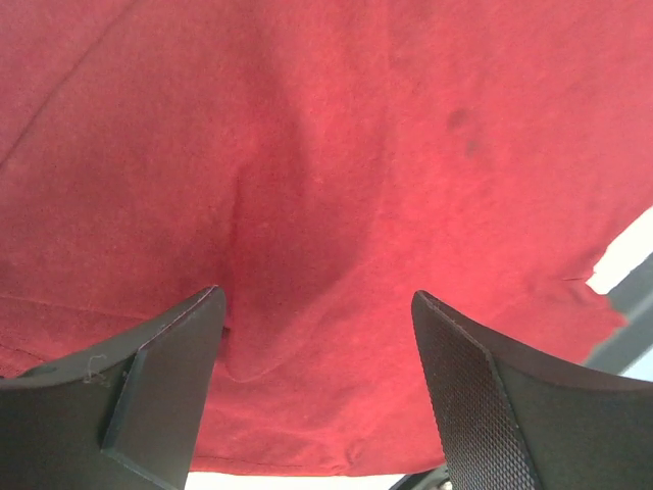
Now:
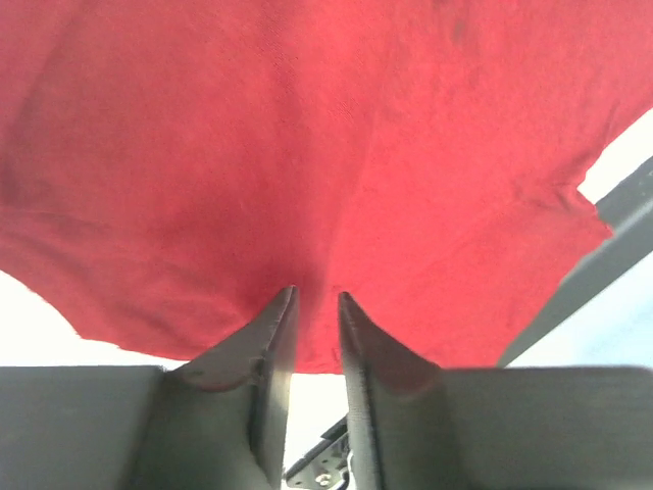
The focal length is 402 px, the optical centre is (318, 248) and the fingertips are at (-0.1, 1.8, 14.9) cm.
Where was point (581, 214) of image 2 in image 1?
[592, 307]
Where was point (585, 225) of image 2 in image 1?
[597, 316]
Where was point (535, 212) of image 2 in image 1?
[547, 306]
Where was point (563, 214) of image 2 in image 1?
[575, 307]
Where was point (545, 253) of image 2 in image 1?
[560, 344]
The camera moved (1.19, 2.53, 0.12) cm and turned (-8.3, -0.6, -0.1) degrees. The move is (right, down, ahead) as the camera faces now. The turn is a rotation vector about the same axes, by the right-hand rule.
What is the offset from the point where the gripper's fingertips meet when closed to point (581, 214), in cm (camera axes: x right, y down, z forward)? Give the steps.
Same point in image 1: (592, 307)
Lens distortion: small
Without the rotation = (592, 307) rotated by (8.3, 0.6, 0.1) degrees = (595, 249)
Disparity in y = 249 - 214 = 35 px
Pixels from centre = 249 - 248 = 1 px
Depth = (focal length × move down - pixels from centre × move ahead) / disparity = (402 × 2.53 - 1 × 0.12) / 35 = (1017.06 - 0.12) / 35 = 1016.94 / 35 = 29.1 cm
Right of the camera ≈ 19.3 cm
Down from the camera ≈ -2.5 cm
From the fingertips = (right, down, depth) - fingertips = (19.3, -2.5, 29.1) - (-0.1, 1.8, 14.9) = (19.4, -4.3, 14.2) cm
Is that point where the fingertips would close? no
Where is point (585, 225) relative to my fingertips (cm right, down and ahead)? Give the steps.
Same point in image 1: (597, 316)
Lens distortion: small
Without the rotation = (597, 316) rotated by (8.3, 0.6, 0.1) degrees = (599, 258)
Disparity in y = 258 - 225 = 33 px
Pixels from centre = 258 - 248 = 10 px
Depth = (focal length × move down - pixels from centre × move ahead) / disparity = (402 × 2.53 - 10 × 0.12) / 33 = (1017.06 - 1.2) / 33 = 1015.86 / 33 = 30.8 cm
Right of the camera ≈ 20.7 cm
Down from the camera ≈ -1.9 cm
From the fingertips = (right, down, depth) - fingertips = (20.7, -1.9, 30.8) - (-0.1, 1.8, 14.9) = (20.8, -3.7, 15.9) cm
Is that point where the fingertips would close? no
